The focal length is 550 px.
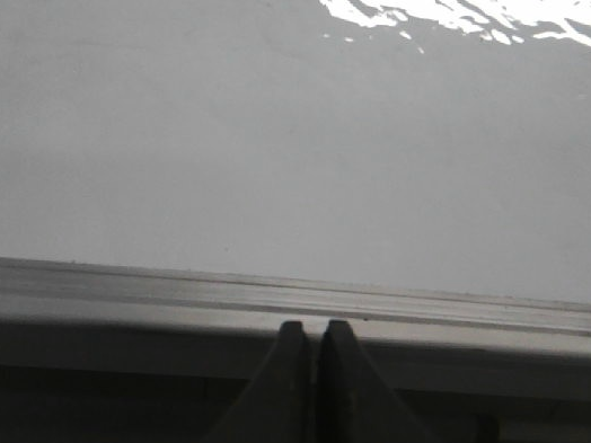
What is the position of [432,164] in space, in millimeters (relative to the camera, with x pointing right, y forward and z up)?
(59, 237, 25)

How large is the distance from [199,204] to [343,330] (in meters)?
0.12

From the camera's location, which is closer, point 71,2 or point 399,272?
point 399,272

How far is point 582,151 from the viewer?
0.25 meters

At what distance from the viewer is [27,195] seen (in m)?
0.21

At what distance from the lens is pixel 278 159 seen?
22.7 centimetres

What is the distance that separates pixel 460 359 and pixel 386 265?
48mm

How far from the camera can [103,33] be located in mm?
243

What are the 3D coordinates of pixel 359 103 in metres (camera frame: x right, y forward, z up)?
(0.028, 0.244, 0.053)

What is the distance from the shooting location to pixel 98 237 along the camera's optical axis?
0.20 m

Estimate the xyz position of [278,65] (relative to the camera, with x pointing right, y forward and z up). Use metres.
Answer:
(-0.008, 0.247, 0.069)

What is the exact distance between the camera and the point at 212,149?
225mm

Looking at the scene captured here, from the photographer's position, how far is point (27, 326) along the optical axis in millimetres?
156

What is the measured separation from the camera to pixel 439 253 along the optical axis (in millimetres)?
221

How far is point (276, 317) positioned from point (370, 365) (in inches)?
2.90

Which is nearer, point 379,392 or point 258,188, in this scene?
point 379,392

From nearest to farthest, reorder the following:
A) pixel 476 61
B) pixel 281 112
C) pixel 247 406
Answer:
pixel 247 406 < pixel 281 112 < pixel 476 61

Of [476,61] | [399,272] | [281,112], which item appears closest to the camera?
[399,272]

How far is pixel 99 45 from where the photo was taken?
0.791ft

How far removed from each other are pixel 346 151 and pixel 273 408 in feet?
0.54

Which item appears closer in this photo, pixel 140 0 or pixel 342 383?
pixel 342 383

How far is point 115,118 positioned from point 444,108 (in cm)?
14.3

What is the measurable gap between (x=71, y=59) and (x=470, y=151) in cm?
17.5
